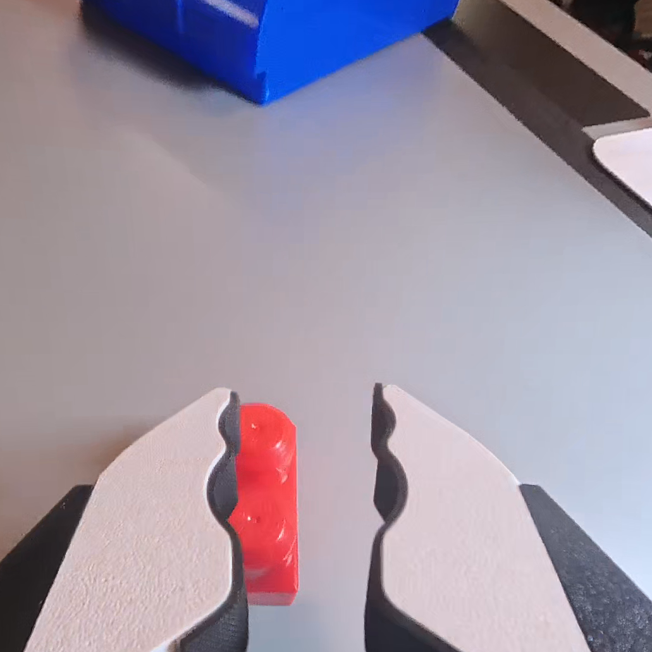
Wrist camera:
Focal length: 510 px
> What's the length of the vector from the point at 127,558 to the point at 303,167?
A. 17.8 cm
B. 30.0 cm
B. 30.0 cm
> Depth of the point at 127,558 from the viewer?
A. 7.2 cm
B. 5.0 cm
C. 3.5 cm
A. 7.2 cm
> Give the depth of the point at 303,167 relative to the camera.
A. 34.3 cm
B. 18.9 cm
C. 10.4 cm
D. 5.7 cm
A. 34.3 cm
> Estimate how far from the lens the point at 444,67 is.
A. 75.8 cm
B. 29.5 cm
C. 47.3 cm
C. 47.3 cm
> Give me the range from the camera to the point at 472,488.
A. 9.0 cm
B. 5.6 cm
A. 9.0 cm
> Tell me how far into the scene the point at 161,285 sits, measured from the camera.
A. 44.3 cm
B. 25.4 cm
B. 25.4 cm
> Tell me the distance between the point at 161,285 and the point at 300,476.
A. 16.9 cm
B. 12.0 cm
B. 12.0 cm
